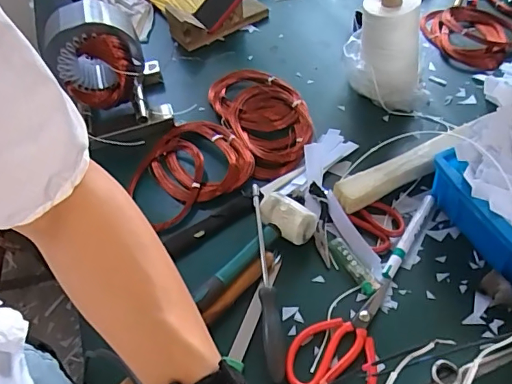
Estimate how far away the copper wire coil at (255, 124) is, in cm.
76.3
